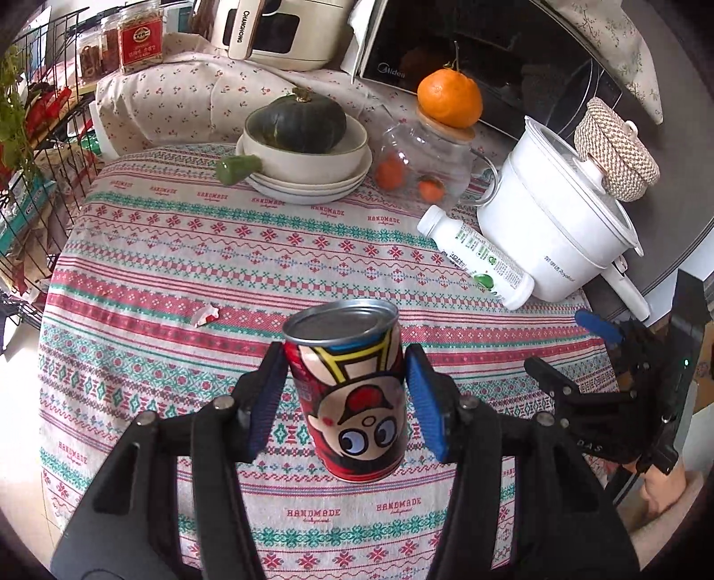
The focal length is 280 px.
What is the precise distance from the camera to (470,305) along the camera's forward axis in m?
0.300

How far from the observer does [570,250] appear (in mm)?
243

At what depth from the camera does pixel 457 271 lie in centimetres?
32.3

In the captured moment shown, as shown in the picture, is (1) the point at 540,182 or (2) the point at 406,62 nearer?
(1) the point at 540,182

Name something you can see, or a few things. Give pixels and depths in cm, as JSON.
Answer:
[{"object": "patterned tablecloth", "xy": [179, 268], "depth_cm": 23.3}, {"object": "red cartoon drink can", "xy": [350, 393], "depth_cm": 9.4}, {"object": "small red-white paper scrap", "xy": [206, 315], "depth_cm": 21.8}]

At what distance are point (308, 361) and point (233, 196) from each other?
0.884 feet

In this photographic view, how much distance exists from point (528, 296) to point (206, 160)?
45.4 cm

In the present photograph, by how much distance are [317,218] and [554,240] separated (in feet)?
0.939

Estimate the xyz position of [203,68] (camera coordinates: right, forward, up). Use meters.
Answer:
(-0.233, 0.304, 0.349)

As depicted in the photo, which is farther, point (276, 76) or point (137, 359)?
point (276, 76)

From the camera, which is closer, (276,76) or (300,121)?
(300,121)

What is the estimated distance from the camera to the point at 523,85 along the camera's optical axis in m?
0.287

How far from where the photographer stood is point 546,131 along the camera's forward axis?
274 millimetres

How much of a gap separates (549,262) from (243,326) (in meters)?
0.349

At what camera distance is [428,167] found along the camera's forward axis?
31.9cm

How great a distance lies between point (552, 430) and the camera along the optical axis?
54 millimetres

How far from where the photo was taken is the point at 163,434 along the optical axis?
0.060 m

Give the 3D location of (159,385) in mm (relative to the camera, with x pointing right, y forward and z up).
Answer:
(-151, 174, -84)
